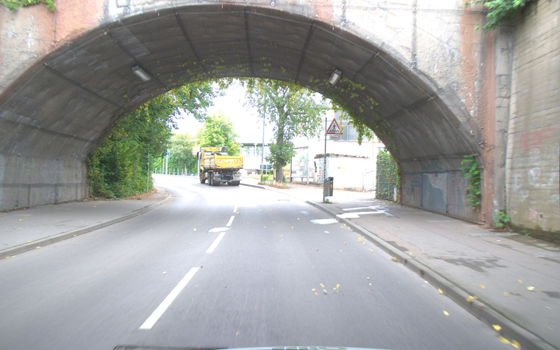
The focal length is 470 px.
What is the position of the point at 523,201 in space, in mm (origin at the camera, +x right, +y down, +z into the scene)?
(5672, 660, 11166)

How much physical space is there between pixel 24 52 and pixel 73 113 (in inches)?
166

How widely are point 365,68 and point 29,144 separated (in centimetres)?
1107

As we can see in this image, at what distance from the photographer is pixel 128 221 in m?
15.2

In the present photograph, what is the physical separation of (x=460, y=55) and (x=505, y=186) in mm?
3523

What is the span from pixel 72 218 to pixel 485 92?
40.5 feet

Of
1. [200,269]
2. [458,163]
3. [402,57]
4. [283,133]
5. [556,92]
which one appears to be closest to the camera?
[200,269]

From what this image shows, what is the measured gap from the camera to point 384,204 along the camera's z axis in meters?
21.4

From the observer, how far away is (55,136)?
1655 centimetres

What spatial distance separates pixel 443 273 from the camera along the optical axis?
6768mm

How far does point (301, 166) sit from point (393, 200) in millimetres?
21025

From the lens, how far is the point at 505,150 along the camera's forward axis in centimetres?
1212

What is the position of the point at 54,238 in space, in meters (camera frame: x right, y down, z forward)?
(-5.06, 1.39, 10.37)

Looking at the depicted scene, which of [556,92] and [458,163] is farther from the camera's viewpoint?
[458,163]

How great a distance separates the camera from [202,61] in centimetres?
1755

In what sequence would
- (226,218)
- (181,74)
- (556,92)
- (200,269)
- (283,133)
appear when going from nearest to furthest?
(200,269) → (556,92) → (226,218) → (181,74) → (283,133)

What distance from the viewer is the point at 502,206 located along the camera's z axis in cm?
1190

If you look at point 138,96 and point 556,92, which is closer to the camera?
point 556,92

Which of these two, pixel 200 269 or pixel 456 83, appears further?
pixel 456 83

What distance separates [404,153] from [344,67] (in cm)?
543

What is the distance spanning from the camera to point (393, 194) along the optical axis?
74.8 ft

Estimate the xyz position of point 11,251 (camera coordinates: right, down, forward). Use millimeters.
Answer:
(-5068, 1402, 8734)

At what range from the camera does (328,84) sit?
60.4 ft
